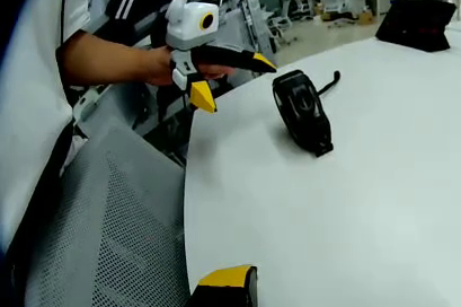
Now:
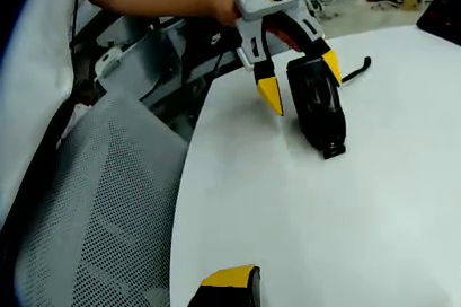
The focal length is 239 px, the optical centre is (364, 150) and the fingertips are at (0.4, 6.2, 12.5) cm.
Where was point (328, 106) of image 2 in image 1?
[313, 111]
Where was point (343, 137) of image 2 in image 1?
[329, 137]
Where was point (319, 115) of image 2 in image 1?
[305, 120]
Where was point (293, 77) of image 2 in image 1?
[281, 90]
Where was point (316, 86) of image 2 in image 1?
[302, 95]
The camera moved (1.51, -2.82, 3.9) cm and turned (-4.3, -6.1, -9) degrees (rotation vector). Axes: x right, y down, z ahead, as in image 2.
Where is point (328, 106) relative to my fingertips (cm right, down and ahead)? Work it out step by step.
Match in image 1: (313, 111)
Lens distortion: small
Corrected for the turn = (313, 111) rotated by (4.3, 6.1, 9) degrees = (347, 88)
Shift in x = 347 - 328 = 19 px
Pixels from centre = 347 - 364 = -17 px
Depth = (focal length · move right - pixels from centre · move ahead) / shift = (239 · 1.51 - (-17) · 3.9) / 19 = (360.89 - (-66.3)) / 19 = 427.19 / 19 = 22.5 cm
Right of the camera = (x - centre x) · depth / focal length = (328 - 364) · 22.5 / 239 = -3.4 cm
Down from the camera = (y - centre y) · depth / focal length = (106 - 150) · 22.5 / 239 = -4.1 cm
Offset = (right, down, depth) - fingertips = (-3.4, -4.1, 22.5) - (0.4, 6.2, 12.5) = (-3.8, -10.3, 10.0) cm
Would closing now pinch that exact spot? no
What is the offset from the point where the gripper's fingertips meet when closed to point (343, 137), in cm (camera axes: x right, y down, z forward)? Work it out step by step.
Match in image 1: (329, 137)
Lens distortion: small
Corrected for the turn = (329, 137) rotated by (4.3, 6.1, 9) degrees = (358, 116)
Shift in y = 116 - 137 = -21 px
Pixels from centre = 116 - 150 = -34 px
Depth = (focal length · move down - pixels from centre · move ahead) / shift = (239 · (-2.82) - (-34) · 3.9) / (-21) = (-673.98 - (-132.6)) / (-21) = -541.38 / (-21) = 25.8 cm
Right of the camera = (x - centre x) · depth / focal length = (343 - 364) · 25.8 / 239 = -2.3 cm
Down from the camera = (y - centre y) · depth / focal length = (137 - 150) · 25.8 / 239 = -1.4 cm
Offset = (right, down, depth) - fingertips = (-2.3, -1.4, 25.8) - (0.4, 6.2, 12.5) = (-2.7, -7.6, 13.3) cm
Would closing now pinch that exact spot? no
